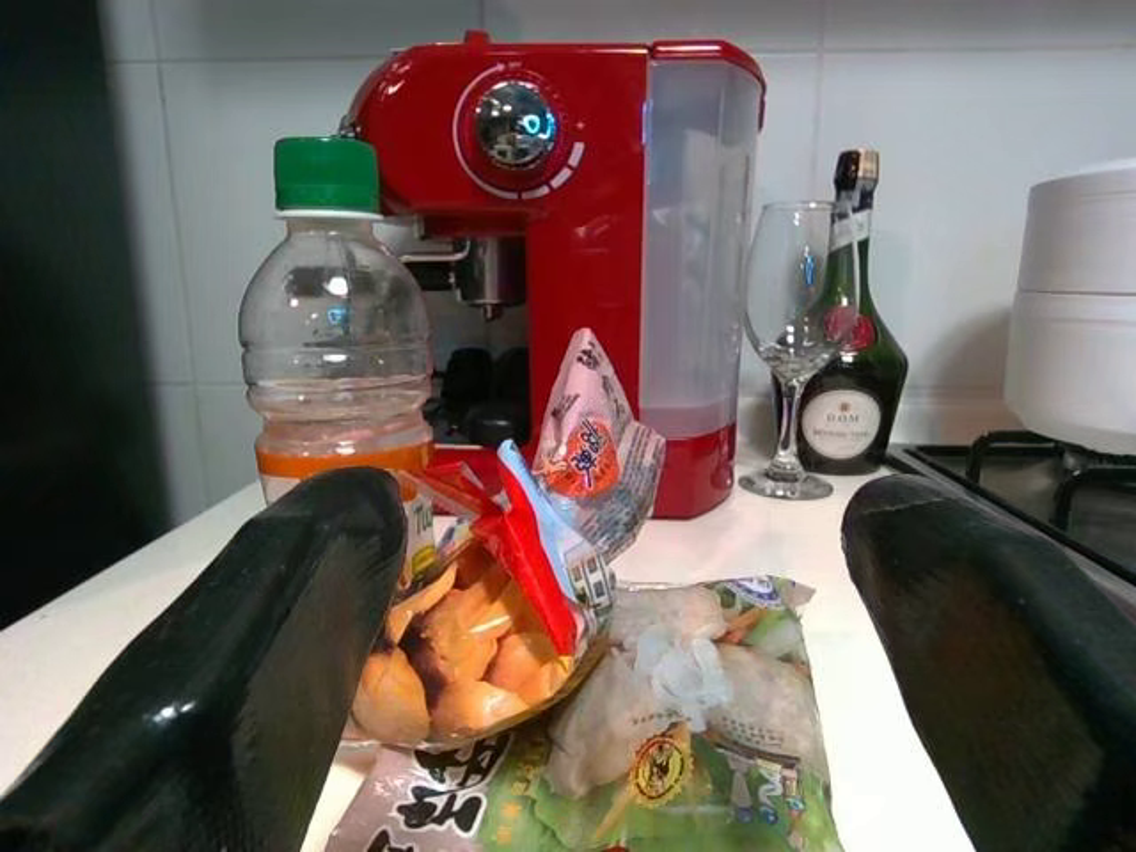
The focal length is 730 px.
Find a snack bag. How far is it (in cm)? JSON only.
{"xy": [687, 737], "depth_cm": 18.0}
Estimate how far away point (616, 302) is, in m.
0.439
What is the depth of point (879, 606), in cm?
9.2
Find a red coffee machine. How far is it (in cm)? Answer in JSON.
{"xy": [581, 169], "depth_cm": 42.1}
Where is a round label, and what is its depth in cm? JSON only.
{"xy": [838, 418], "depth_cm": 55.8}
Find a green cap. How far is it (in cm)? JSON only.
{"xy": [329, 173], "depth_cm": 20.4}
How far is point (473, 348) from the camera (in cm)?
66.8
